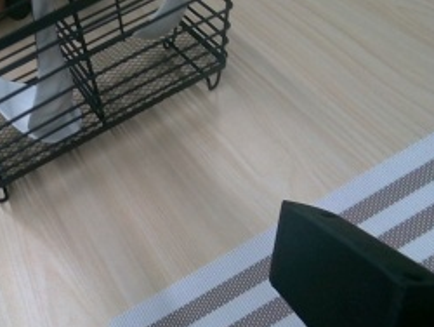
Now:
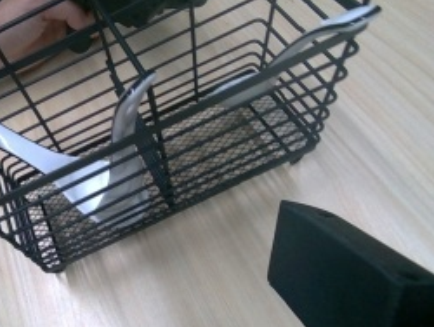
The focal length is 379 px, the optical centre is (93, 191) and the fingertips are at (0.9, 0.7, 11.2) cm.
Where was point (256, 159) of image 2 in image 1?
[174, 83]
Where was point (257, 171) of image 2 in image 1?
[175, 90]
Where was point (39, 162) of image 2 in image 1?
out of view
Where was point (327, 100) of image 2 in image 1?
[226, 25]
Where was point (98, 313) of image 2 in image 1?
[41, 232]
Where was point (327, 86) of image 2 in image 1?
[225, 11]
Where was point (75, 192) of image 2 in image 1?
[10, 108]
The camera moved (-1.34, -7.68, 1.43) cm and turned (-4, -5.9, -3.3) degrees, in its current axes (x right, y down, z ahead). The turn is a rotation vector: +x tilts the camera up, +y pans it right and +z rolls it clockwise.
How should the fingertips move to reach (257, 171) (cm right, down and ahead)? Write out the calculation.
In image 1: (175, 90)
Lens distortion: small
With the camera's turn undone = (175, 90) rotated by (4, 5.9, 3.3) degrees = (226, 64)
Parallax in y = 64 - 171 = -107 px
Pixels from centre = 64 - 191 = -127 px
Depth = (focal length * move down - pixels from centre * move ahead) / parallax = (379 * (-7.68) - (-127) * 1.43) / (-107) = (-2910.72 - (-181.61)) / (-107) = -2729.11 / (-107) = 25.5 cm
Right of the camera = (x - centre x) * depth / focal length = (257 - 93) * 25.5 / 379 = 11.0 cm
Down from the camera = (y - centre y) * depth / focal length = (171 - 191) * 25.5 / 379 = -1.3 cm
Offset = (right, down, depth) - fingertips = (11.0, -1.3, 25.5) - (0.9, 0.7, 11.2) = (10.1, -2.0, 14.3) cm
Is that point where the fingertips would close? no
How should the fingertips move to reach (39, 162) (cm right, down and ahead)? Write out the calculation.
In image 1: out of view, so can't triangulate
Estimated depth ~ 23.9 cm
Right of the camera = (x - centre x) * depth / focal length = (39 - 93) * 23.9 / 379 = -3.4 cm
Down from the camera = (y - centre y) * depth / focal length = (162 - 191) * 23.9 / 379 = -1.8 cm
Offset = (right, down, depth) - fingertips = (-3.4, -1.8, 23.9) - (0.9, 0.7, 11.2) = (-4.3, -2.5, 12.7) cm
Is that point where the fingertips would close? no
